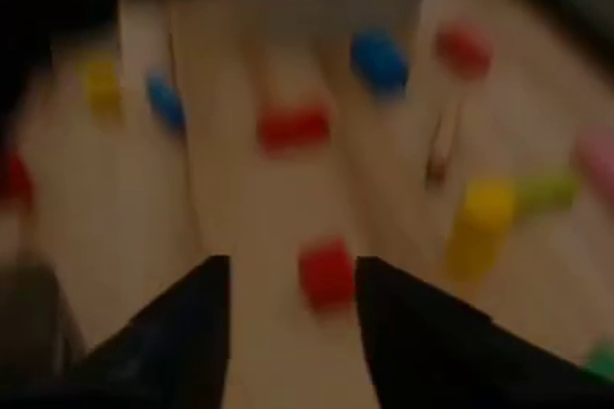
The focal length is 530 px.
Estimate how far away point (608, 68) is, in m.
0.456
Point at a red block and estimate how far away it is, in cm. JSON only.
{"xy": [324, 274], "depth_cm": 31.3}
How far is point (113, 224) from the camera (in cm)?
39.0
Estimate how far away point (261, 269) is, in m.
0.351
